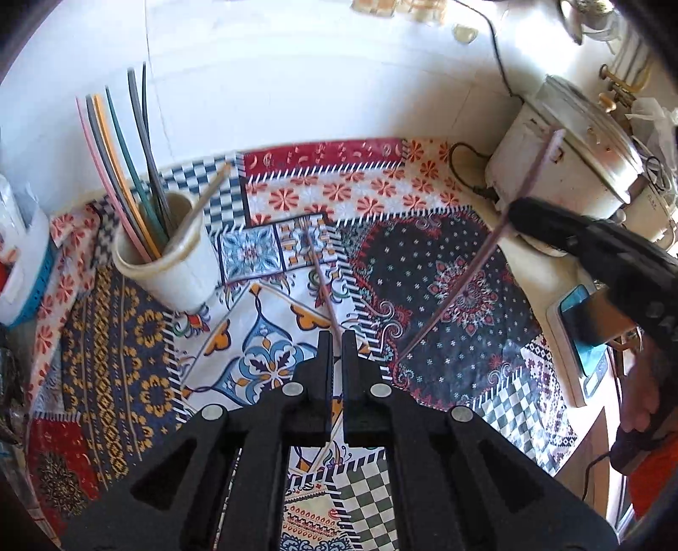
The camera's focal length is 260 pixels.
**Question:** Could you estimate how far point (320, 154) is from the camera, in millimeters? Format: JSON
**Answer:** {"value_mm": 338}

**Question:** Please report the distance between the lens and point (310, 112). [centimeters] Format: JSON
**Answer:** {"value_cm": 28.7}

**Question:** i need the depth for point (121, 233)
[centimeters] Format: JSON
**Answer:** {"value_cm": 16.7}

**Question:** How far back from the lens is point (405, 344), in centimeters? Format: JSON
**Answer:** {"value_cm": 25.6}

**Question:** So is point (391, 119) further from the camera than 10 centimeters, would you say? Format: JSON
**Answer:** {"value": true}

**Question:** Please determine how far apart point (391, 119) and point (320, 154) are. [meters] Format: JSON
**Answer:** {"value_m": 0.119}

